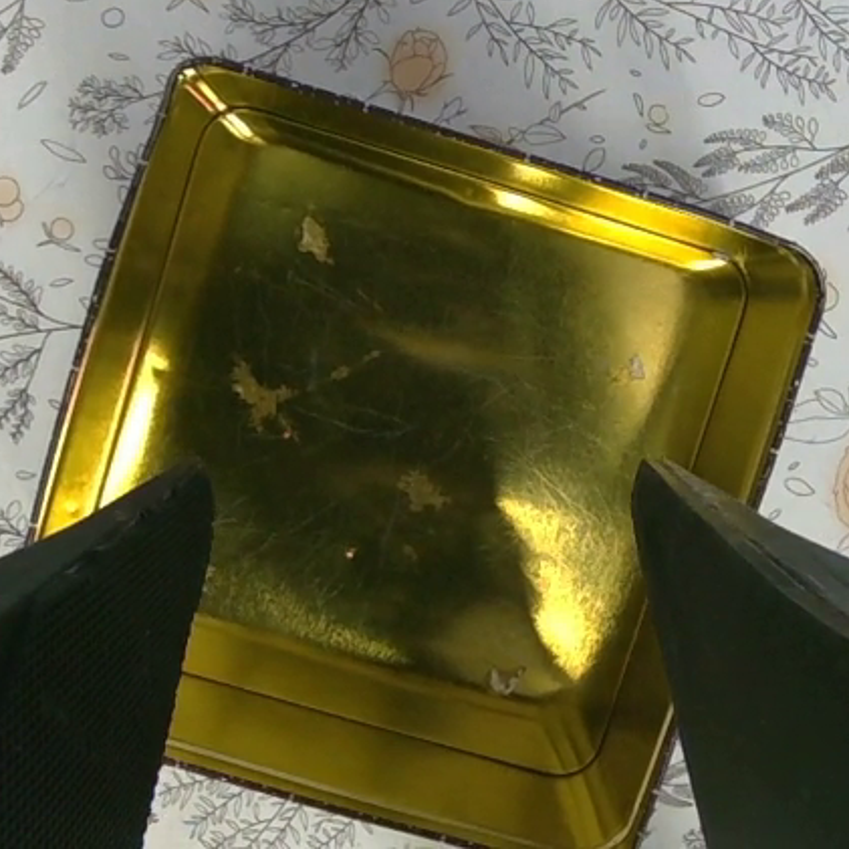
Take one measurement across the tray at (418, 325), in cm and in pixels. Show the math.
Real span ≈ 17.6 cm
Edges: (299, 792), (505, 153)
Span in the image = √((505 - 299)² + (792 - 153)²) = 671 px
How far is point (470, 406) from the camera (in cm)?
26.2
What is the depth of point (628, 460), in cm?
26.5
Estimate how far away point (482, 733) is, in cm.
26.1
